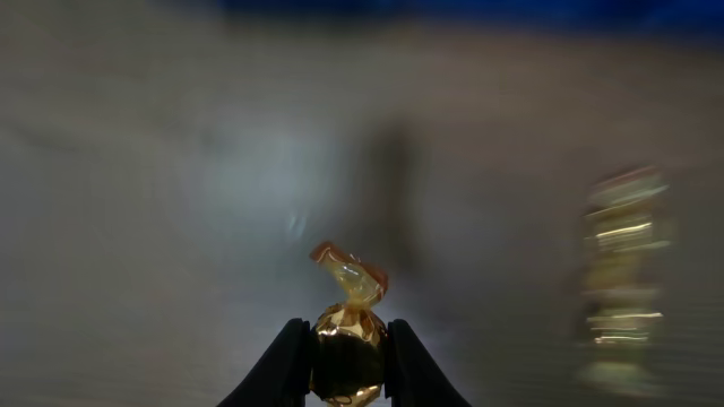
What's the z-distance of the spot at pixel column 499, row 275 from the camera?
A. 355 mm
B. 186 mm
B.

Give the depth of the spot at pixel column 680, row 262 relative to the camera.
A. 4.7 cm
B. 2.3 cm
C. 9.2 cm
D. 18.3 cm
D.

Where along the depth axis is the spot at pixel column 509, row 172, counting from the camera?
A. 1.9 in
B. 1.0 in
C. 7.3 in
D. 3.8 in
C.

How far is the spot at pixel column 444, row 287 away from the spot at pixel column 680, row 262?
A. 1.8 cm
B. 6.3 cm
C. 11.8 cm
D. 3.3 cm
C.

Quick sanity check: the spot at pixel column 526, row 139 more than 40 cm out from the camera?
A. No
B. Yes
A.

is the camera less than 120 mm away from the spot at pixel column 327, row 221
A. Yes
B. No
B.

